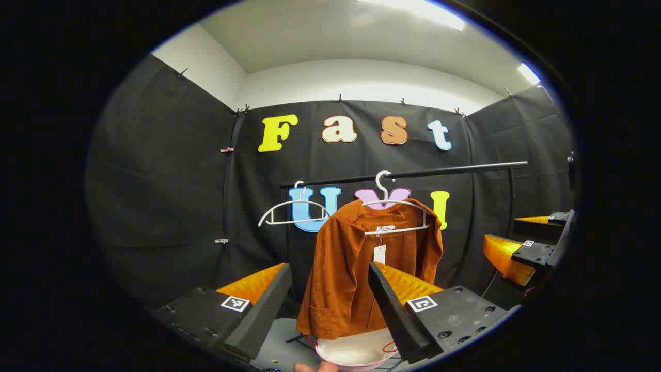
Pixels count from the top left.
<question>distance camera the spot at pixel x=325, y=308
A. 331 mm B. 487 mm</question>
<answer>A</answer>
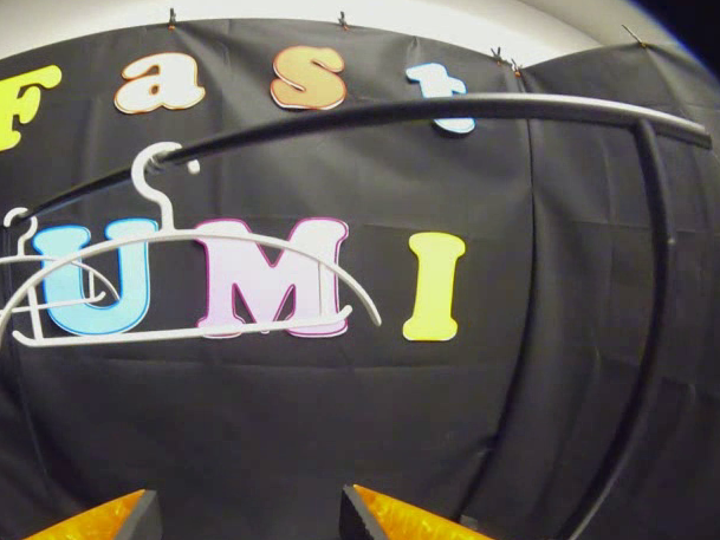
<question>distance camera the spot at pixel x=478, y=262
A. 977 mm B. 502 mm</question>
<answer>A</answer>
